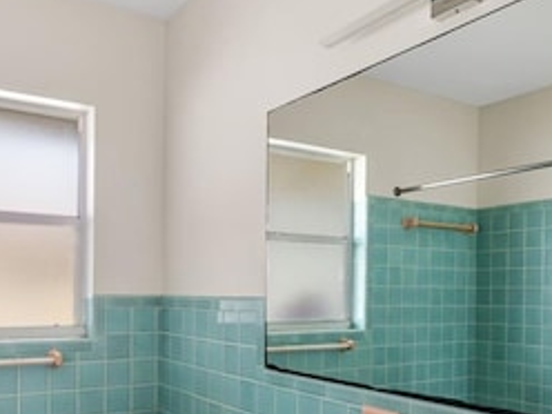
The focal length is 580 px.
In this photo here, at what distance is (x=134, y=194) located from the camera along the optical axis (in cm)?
258

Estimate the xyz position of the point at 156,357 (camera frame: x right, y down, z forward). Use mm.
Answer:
(-544, 694, 2522)

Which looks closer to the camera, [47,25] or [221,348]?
[221,348]

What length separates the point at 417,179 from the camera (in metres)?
1.46

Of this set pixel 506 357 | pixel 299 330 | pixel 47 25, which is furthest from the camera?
pixel 47 25

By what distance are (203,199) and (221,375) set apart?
2.32ft

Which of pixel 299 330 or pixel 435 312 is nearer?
pixel 435 312

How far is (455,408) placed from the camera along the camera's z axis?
1217 mm

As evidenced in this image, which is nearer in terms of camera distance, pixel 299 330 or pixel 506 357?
pixel 506 357

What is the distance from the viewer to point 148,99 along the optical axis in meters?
2.69

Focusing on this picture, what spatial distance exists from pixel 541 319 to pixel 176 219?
1.68 metres

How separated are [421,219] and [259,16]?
1037 millimetres

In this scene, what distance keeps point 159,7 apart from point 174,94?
1.21ft

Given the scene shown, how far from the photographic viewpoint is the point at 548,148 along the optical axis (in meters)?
1.23

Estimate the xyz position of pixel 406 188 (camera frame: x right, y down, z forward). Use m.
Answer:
(0.32, -0.03, 1.48)

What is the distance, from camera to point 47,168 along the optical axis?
97.5 inches

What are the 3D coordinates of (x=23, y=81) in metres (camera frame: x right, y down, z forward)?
(-1.01, -0.48, 2.39)

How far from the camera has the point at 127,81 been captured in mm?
2647

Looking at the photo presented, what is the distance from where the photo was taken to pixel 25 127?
2.45m

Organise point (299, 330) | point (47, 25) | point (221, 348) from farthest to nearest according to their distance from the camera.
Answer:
point (47, 25) > point (221, 348) > point (299, 330)

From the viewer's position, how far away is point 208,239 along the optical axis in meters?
2.28

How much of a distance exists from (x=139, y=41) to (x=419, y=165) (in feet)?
5.54

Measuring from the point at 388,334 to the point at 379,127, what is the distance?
1.78 ft
